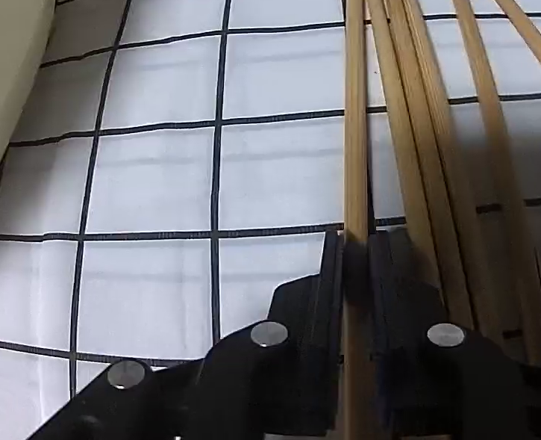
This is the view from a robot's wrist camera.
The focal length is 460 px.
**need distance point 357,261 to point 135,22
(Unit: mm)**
132

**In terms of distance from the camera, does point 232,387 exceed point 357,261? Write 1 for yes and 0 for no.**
0

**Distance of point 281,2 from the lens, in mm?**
165

